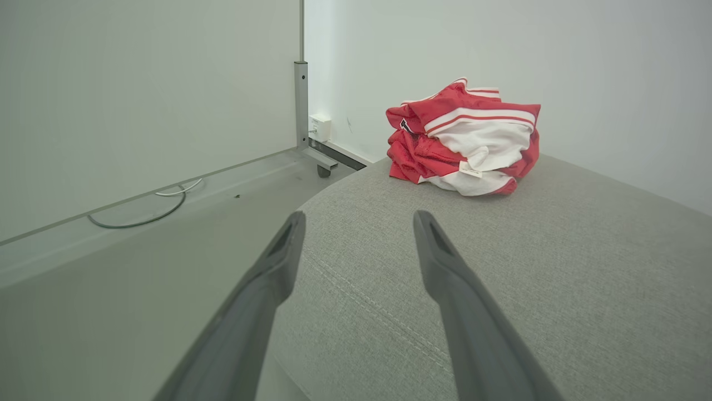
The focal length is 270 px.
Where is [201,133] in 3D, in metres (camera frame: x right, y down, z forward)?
(-0.397, -0.200, 0.673)

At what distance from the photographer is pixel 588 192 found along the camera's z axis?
35.0cm

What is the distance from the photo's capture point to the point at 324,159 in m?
0.942

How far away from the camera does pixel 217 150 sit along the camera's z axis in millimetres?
722

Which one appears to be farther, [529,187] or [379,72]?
[379,72]

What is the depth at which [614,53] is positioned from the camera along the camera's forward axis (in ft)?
1.634

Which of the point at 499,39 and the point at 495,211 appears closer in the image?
the point at 495,211

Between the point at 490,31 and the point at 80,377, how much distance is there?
103.2 centimetres

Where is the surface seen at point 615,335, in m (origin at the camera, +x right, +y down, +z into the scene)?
(0.203, 0.097, 0.197)

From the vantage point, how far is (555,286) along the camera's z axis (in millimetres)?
230

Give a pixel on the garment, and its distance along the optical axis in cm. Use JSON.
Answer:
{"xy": [467, 140], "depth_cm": 30.4}

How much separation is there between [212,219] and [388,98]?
63.9cm

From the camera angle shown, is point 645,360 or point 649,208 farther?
point 649,208

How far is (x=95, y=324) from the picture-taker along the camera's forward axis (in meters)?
0.436

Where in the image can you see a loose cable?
(146, 222)

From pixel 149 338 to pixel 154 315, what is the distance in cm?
4.7

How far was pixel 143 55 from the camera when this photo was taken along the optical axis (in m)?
0.514

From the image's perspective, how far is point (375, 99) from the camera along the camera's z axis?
88.7 cm

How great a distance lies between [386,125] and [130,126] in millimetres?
686
